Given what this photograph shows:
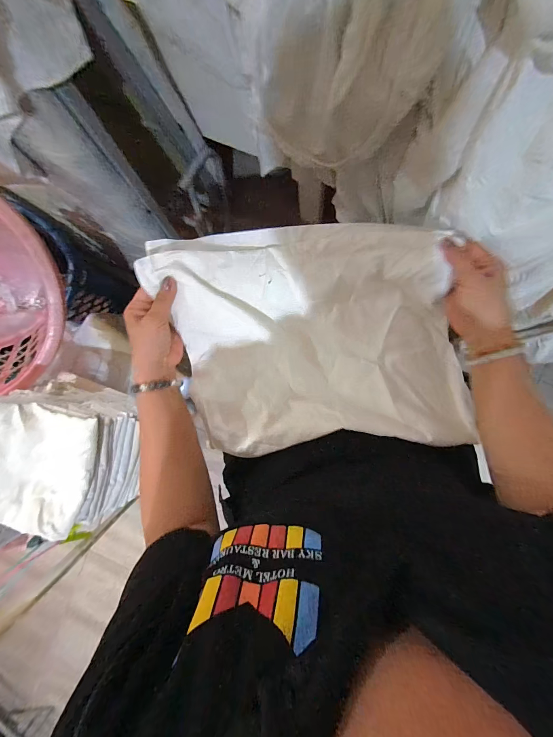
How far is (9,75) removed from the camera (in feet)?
1.159

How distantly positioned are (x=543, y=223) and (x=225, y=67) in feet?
1.530

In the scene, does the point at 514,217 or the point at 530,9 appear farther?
the point at 514,217

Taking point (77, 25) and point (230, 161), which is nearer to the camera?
point (77, 25)

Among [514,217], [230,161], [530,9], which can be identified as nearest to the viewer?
[530,9]

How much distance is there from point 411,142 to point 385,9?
0.609ft

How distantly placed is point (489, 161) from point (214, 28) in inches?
14.59

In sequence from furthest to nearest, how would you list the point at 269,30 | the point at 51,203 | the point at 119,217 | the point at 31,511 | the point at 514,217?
the point at 51,203, the point at 119,217, the point at 31,511, the point at 514,217, the point at 269,30

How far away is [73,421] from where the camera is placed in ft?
1.613

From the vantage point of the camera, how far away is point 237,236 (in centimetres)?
43.4

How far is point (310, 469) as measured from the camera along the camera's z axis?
0.389m

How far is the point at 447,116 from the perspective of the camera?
36.6 centimetres

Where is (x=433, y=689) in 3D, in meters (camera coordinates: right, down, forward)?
(0.073, 0.150, 0.140)

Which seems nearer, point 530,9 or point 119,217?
point 530,9

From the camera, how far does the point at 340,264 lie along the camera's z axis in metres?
0.433

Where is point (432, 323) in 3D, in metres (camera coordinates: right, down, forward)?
(0.241, -0.070, 0.463)

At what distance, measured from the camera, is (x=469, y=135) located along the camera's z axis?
0.359m

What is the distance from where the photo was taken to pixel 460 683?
5.48 inches

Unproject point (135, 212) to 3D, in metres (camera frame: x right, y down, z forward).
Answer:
(-0.306, -0.337, 0.650)

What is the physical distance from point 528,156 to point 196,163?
69.1 cm

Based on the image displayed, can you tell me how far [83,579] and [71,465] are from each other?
21.7cm

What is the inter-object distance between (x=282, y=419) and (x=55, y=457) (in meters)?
0.396

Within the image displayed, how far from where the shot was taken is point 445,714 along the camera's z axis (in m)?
0.132
